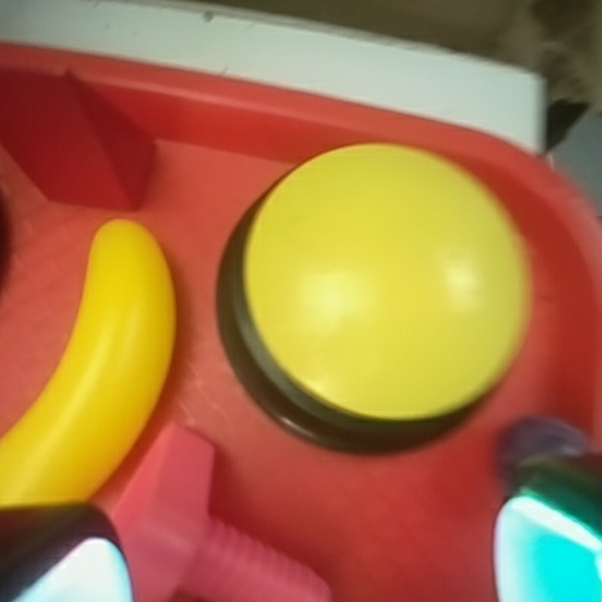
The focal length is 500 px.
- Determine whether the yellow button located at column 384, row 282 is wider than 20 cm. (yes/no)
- no
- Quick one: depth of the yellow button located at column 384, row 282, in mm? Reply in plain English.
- From where the picture was taken, the yellow button located at column 384, row 282 is about 116 mm away.
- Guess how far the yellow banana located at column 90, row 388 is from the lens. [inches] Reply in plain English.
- The camera sees the yellow banana located at column 90, row 388 at a depth of 4.7 in.
